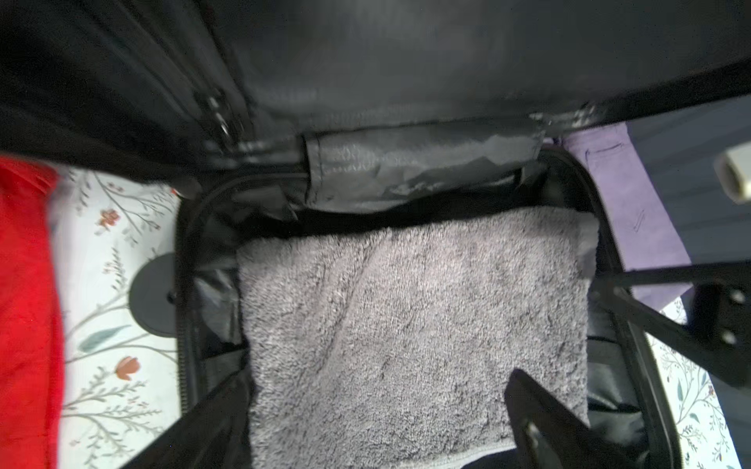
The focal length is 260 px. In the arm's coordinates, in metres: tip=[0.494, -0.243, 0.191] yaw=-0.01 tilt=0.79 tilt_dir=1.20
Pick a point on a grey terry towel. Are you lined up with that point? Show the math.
Grey terry towel: at (394, 323)
Going straight down, the gripper lands at: (326, 350)
Gap right in the picture: about 0.058 m
Gap up in the picture: about 0.015 m
Picture right, in the arm's axes = (cos(yaw), sin(yaw)) = (cos(-0.01), sin(-0.01)) = (1.000, -0.010)
Picture up, in the arm's axes = (-sin(yaw), cos(yaw)) = (0.010, 1.000)
Move = gap right * picture right + gap up * picture up = 0.058 * (1.000, -0.010) + 0.015 * (0.010, 1.000) = (0.058, 0.014) m
Target = tip + move = (0.494, -0.243) + (0.058, 0.014) = (0.552, -0.229) m
Length of the move = sqrt(0.058^2 + 0.014^2) = 0.060 m
Lined up (within 0.02 m)? 0.060 >= 0.02, so no
